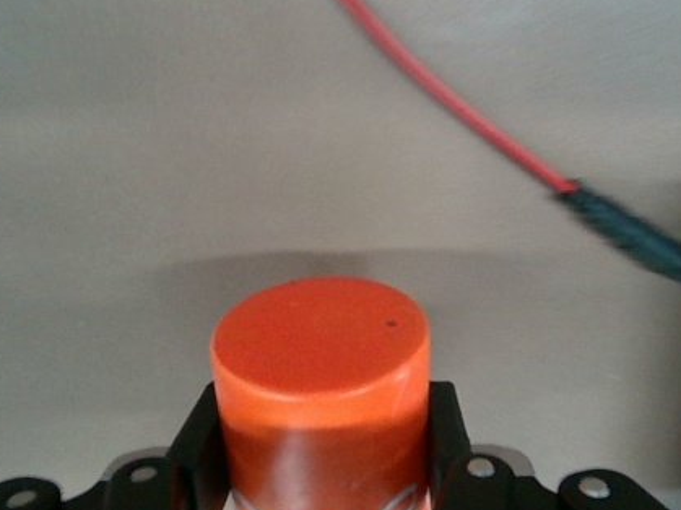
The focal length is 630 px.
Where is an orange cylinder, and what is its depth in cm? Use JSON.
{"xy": [320, 423], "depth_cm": 11.5}
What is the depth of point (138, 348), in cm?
18.0
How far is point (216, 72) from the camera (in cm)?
15.5
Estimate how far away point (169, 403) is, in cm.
18.7
